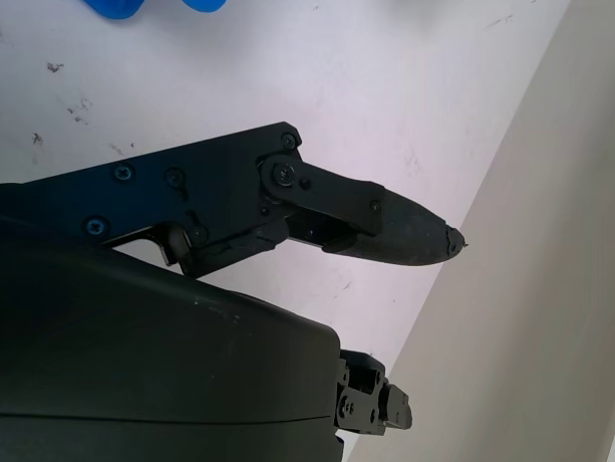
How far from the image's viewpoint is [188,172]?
0.247ft

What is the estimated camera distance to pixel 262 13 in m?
0.24

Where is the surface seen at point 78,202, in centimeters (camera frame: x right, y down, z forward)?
(-3.7, -0.5, 6.5)

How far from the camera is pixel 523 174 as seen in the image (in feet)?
1.93

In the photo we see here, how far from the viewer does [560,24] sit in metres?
0.65

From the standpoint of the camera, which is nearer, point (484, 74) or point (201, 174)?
point (201, 174)

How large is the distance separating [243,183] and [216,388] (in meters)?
0.04

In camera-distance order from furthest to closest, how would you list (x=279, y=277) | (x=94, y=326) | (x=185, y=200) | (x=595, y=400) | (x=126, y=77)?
(x=595, y=400)
(x=279, y=277)
(x=126, y=77)
(x=185, y=200)
(x=94, y=326)

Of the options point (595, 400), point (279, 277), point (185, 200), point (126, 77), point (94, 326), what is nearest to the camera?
point (94, 326)

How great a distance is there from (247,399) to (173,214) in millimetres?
36

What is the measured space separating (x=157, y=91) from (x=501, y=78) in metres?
0.51

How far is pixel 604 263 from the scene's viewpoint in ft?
1.68

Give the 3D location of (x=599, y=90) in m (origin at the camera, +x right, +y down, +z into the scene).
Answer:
(0.448, -0.215, 0.591)

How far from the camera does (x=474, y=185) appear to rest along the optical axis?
57.5 cm

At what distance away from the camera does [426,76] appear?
15.83 inches

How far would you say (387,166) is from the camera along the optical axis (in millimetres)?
385

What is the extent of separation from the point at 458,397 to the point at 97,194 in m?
0.56

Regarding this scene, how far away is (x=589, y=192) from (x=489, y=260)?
170 mm

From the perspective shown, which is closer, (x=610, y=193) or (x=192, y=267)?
(x=192, y=267)

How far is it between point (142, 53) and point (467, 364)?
52.0 cm

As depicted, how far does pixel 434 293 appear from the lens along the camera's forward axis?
0.57m

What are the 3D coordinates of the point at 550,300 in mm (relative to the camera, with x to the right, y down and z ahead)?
(324, 93, 518)

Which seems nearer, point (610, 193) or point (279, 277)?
point (279, 277)
